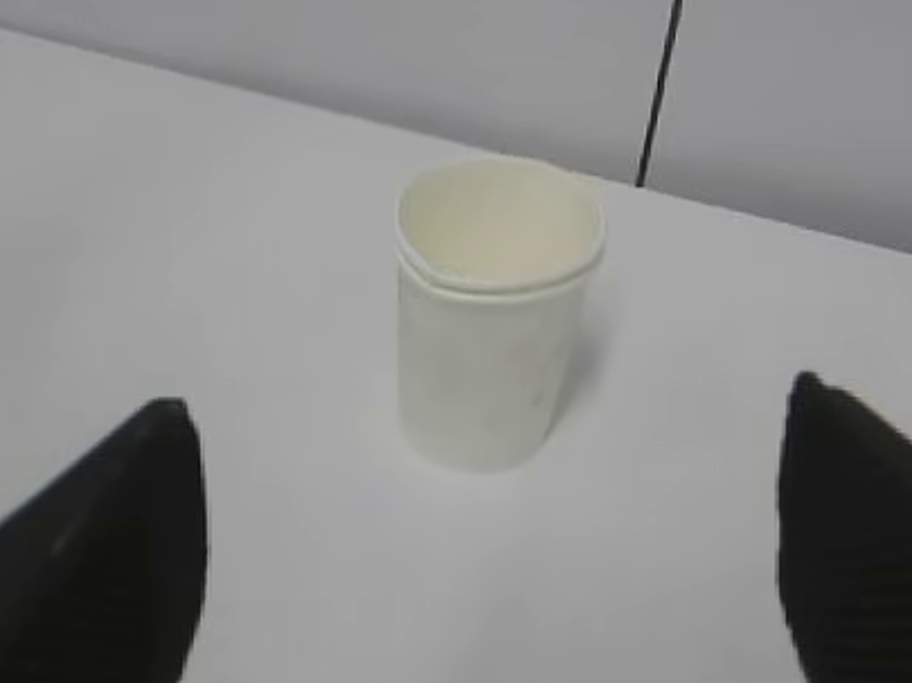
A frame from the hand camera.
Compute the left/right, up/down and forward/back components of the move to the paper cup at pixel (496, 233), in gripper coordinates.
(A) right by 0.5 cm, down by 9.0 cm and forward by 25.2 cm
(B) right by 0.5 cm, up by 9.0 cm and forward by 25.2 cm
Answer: A
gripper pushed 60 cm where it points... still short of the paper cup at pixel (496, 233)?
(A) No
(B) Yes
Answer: A
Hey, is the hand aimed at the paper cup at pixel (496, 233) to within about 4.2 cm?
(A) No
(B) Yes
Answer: A
